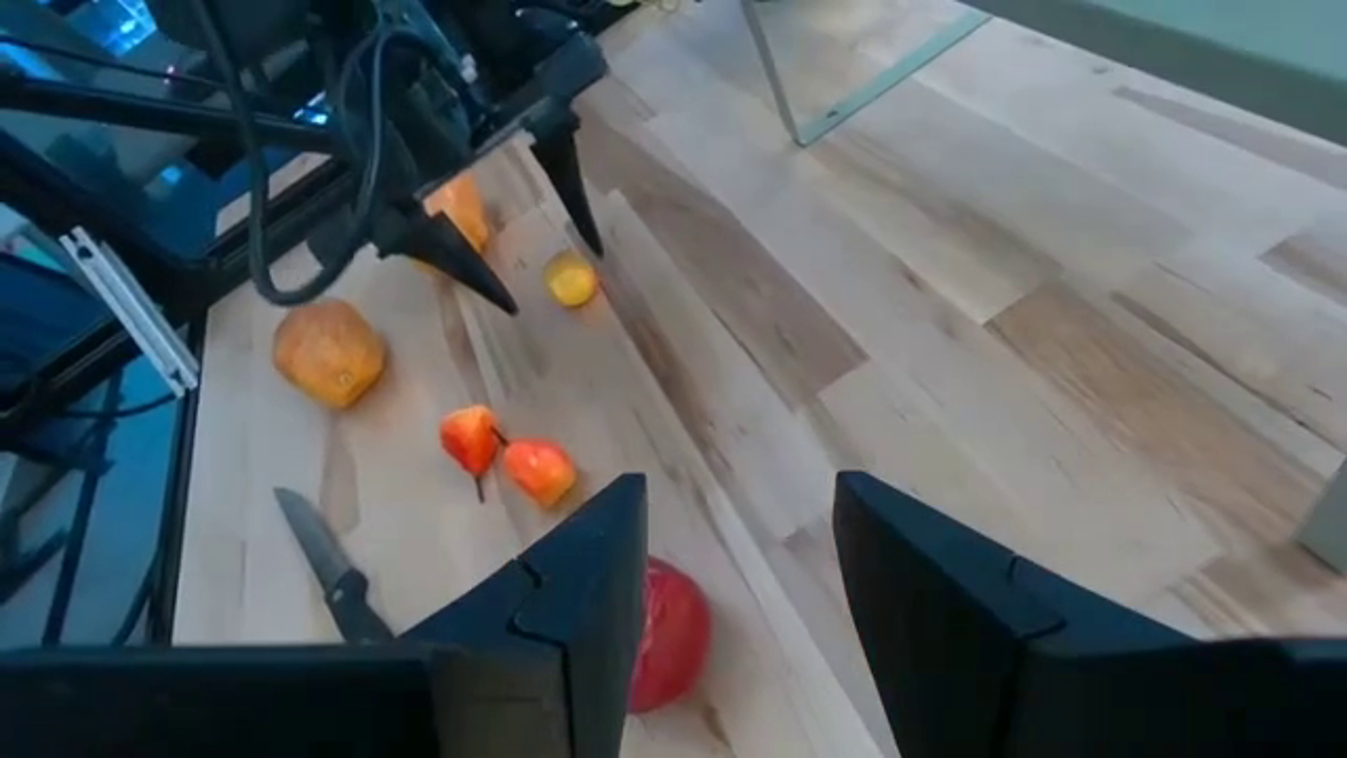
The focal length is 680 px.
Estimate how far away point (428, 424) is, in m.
0.402
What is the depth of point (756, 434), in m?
0.307
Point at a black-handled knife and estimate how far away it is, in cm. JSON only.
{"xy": [344, 582], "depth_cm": 34.6}
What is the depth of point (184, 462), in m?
0.487
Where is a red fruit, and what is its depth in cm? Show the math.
Position in the image: (676, 639)
Edge pixels: (665, 704), (682, 574)
Size in the image = sqrt((682 - 665)^2 + (704 - 574)^2) = 131 px
Physical size: about 4.3 cm
Distance = focal length * physical size / size in the image = 680 * 4.3 / 131 = 22.3 cm
